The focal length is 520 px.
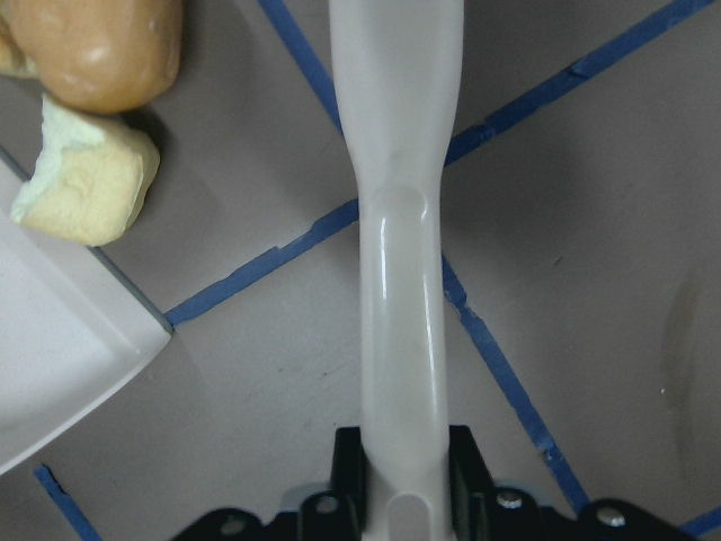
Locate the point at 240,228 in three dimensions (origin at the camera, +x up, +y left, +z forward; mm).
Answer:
(21, 59, 254)

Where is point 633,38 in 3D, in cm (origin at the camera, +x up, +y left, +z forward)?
(10.6, -12.3, 23.8)

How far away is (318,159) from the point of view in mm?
248

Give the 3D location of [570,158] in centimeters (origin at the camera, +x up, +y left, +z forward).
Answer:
(5.3, -9.8, 24.6)

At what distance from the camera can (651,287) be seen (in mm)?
255

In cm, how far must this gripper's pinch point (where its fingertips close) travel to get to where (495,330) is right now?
11.6

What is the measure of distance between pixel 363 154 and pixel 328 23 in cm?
12.1

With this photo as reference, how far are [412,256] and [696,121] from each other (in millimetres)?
185

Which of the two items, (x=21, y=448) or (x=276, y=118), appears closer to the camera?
(x=276, y=118)

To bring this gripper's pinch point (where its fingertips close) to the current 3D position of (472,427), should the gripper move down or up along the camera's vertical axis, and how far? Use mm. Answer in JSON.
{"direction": "down", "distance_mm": 22}

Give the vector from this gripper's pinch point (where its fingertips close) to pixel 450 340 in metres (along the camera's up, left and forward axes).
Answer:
(0.023, -0.031, 0.100)

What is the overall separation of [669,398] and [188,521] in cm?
25.6

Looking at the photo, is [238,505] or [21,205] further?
[238,505]

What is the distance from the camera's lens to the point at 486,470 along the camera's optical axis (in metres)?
0.130

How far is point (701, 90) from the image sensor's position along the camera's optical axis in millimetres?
241

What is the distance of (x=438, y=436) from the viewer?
0.139 metres

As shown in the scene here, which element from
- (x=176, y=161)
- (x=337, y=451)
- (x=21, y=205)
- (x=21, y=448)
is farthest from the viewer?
(x=21, y=448)

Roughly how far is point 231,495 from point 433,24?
0.796ft

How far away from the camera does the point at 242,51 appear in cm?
24.2

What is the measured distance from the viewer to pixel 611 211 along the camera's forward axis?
25.0 cm

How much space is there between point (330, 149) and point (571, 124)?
113 mm

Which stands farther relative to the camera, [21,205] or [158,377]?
[158,377]

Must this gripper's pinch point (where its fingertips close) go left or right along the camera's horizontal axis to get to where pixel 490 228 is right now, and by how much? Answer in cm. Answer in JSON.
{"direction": "right", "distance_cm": 5.0}

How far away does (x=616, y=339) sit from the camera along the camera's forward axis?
25.9 cm

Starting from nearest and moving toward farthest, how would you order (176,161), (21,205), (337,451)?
(337,451) < (21,205) < (176,161)

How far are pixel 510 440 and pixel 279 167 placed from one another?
17.9 cm

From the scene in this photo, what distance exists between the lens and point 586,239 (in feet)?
0.826
